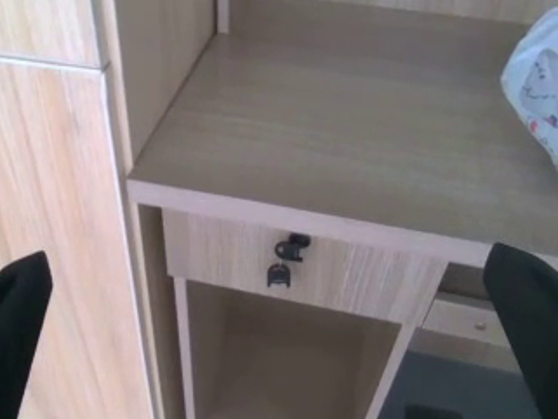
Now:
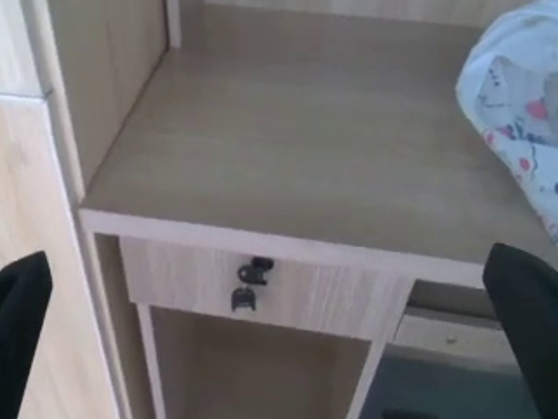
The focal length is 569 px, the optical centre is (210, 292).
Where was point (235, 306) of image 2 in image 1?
[270, 283]
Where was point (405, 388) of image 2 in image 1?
[430, 383]
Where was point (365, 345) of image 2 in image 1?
[395, 328]
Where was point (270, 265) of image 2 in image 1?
[307, 242]
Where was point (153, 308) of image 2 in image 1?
[190, 282]
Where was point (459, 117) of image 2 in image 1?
[503, 105]
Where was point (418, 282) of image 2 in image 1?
[450, 266]
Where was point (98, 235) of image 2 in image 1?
[142, 206]
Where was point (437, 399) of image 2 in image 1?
[462, 397]
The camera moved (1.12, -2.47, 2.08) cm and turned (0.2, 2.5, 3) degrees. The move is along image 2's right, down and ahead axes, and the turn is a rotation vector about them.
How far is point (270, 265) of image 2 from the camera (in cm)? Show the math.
Same point in image 1: (307, 242)
Lens distortion: small
With the camera's turn undone = (307, 242) rotated by (-0.2, -2.5, -3) degrees = (279, 240)
Disparity in y = 240 - 265 = -25 px
Pixels from centre = 240 - 292 = -52 px
Depth = (focal length × move down - pixels from centre × move ahead) / disparity = (569 × (-2.47) - (-52) × 2.08) / (-25) = (-1405.43 - (-108.16)) / (-25) = -1297.27 / (-25) = 51.9 cm
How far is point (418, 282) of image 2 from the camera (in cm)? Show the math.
Same point in image 1: (450, 266)
Lens distortion: small
With the camera's turn undone = (450, 266) rotated by (-0.2, -2.5, -3) degrees = (420, 257)
Disparity in y = 257 - 282 = -25 px
Pixels from centre = 257 - 292 = -35 px
Depth = (focal length × move down - pixels from centre × move ahead) / disparity = (569 × (-2.47) - (-35) × 2.08) / (-25) = (-1405.43 - (-72.8)) / (-25) = -1332.63 / (-25) = 53.3 cm
